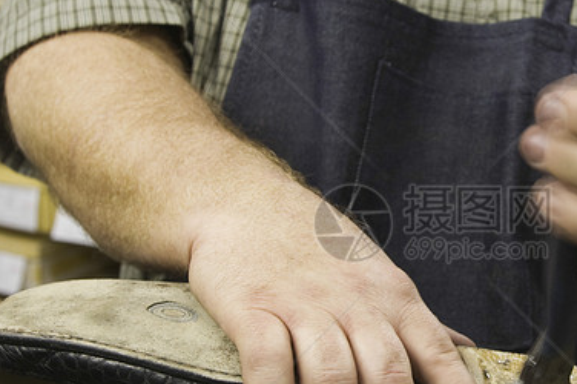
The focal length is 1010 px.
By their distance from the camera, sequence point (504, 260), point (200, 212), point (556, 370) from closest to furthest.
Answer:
point (556, 370), point (200, 212), point (504, 260)

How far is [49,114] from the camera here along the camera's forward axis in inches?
34.8

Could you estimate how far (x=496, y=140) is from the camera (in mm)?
861

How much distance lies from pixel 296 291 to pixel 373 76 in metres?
0.32

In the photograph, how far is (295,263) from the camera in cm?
63

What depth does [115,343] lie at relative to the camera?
0.58m

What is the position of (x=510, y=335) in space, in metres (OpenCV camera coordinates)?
(0.19, 0.12, 0.83)

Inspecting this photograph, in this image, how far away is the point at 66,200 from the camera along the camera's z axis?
88cm

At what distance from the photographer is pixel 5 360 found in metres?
0.60

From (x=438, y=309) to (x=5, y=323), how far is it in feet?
1.26

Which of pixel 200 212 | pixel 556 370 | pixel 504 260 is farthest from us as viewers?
pixel 504 260

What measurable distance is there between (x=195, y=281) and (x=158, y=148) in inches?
6.9

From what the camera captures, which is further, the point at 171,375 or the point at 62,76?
the point at 62,76

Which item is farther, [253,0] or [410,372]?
[253,0]

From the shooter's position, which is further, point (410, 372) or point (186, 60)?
point (186, 60)

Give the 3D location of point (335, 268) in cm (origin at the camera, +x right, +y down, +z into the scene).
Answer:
(3, 5, 63)

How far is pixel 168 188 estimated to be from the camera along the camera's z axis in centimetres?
75

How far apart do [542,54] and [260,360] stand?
437 mm

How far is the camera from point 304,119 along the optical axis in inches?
34.9

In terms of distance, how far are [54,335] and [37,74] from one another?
38 centimetres

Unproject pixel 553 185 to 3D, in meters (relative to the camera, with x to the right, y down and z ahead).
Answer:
(0.14, 0.00, 0.51)

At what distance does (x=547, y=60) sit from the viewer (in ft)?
2.83

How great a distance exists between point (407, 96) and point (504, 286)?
0.19 meters
